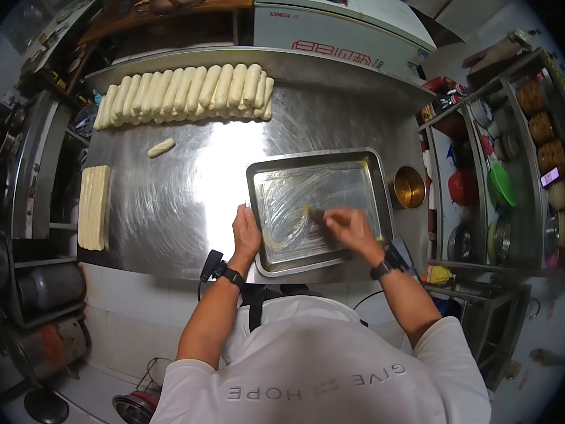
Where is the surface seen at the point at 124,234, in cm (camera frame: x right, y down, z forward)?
(-45.2, 6.3, 50.0)

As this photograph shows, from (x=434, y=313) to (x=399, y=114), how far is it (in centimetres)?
64.2

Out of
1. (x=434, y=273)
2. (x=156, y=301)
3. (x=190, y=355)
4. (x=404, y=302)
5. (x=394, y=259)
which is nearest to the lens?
(x=190, y=355)

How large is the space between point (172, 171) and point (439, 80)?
2375 millimetres

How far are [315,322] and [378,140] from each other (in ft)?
1.886

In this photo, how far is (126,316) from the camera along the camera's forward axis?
1.081m

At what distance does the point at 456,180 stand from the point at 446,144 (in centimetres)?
32.4

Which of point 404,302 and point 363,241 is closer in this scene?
point 404,302

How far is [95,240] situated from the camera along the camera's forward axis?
46.4 centimetres

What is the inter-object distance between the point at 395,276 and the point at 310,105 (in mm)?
532

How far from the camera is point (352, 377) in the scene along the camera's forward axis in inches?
7.55

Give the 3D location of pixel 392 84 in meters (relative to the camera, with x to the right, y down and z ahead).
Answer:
(0.354, -0.407, 0.539)

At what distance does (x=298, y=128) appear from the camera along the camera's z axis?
0.601 meters

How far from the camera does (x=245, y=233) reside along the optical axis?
471mm

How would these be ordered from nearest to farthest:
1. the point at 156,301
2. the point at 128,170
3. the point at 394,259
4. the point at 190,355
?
the point at 190,355 < the point at 394,259 < the point at 128,170 < the point at 156,301

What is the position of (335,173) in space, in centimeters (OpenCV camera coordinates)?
(15.0, -10.9, 59.8)

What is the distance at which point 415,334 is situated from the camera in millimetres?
294

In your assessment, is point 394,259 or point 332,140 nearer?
point 394,259

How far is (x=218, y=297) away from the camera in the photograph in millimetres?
380

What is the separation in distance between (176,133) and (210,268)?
0.410 meters

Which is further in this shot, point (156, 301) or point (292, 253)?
point (156, 301)

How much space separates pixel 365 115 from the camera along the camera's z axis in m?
0.632

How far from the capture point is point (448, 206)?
1.366 m
